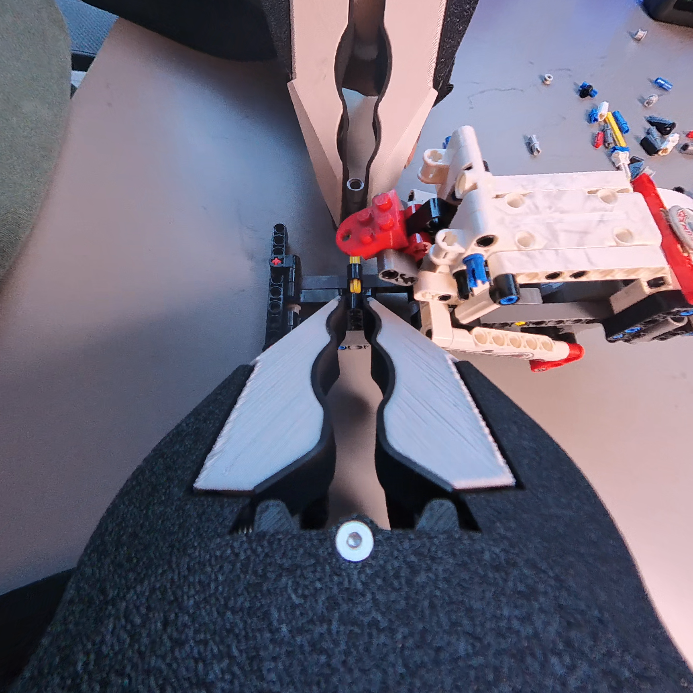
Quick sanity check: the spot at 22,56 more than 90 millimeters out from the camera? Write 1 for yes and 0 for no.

1

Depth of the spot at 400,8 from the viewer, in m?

The spot at 400,8 sits about 0.124 meters away.

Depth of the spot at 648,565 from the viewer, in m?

I'd say 0.149 meters.

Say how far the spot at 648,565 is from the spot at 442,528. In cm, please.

approx 16.8 centimeters

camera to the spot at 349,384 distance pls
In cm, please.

It's about 16.5 centimeters away.

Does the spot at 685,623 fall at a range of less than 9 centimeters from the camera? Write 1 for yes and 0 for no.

0

